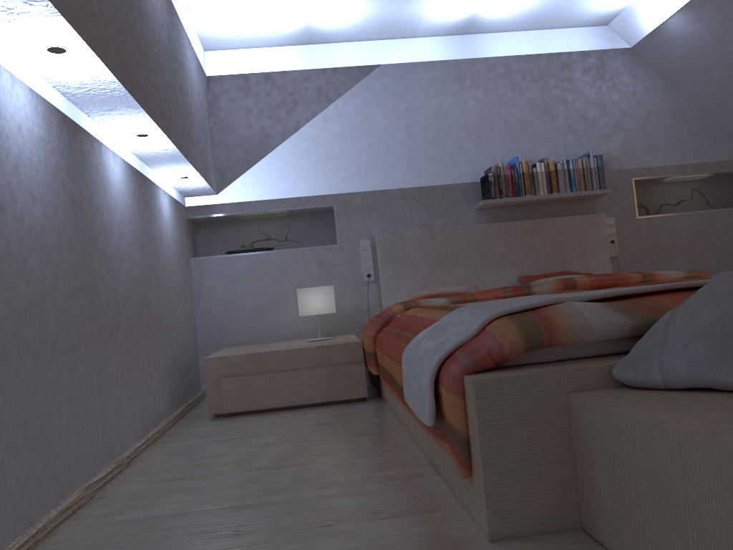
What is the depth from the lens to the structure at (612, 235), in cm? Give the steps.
Edge pixels: (609, 217), (615, 257)
Physical size parallel to the image plane ≈ 29.5 cm
Size in pixels = √((615 - 609)² + (257 - 217)²) = 40 px
Focal length ≈ 630 px
Distance from the camera = focal length × physical size / size in pixels = 630 × 29.5 / 40 = 464.6 cm
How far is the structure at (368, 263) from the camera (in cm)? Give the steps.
Edge pixels: (365, 240), (369, 281)
Physical size parallel to the image plane ≈ 29.2 cm
Size in pixels = √((369 - 365)² + (281 - 240)²) = 41 px
Distance from the camera = focal length × physical size / size in pixels = 630 × 29.2 / 41 = 448.7 cm
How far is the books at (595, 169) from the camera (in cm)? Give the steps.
Edge pixels: (588, 151), (606, 188)
Physical size parallel to the image plane ≈ 29.2 cm
Size in pixels = √((606 - 588)² + (188 - 151)²) = 41 px
Distance from the camera = focal length × physical size / size in pixels = 630 × 29.2 / 41 = 448.7 cm
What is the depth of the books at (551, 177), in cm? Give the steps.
Edge pixels: (546, 158), (546, 193)
Physical size parallel to the image plane ≈ 24.6 cm
Size in pixels = 193 - 158 = 35 px
Distance from the camera = focal length × physical size / size in pixels = 630 × 24.6 / 35 = 442.8 cm
